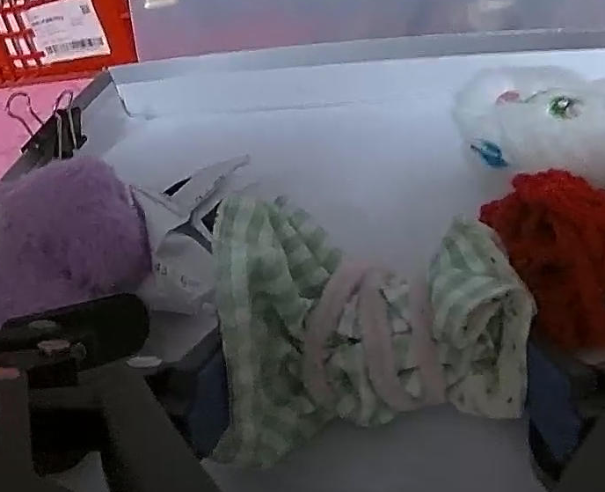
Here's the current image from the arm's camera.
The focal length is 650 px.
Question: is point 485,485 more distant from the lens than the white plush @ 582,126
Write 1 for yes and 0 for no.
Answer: 0

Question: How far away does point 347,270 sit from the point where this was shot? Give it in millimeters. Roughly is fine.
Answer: 144mm.

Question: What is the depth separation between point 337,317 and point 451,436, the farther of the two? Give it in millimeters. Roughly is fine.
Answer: 28mm.

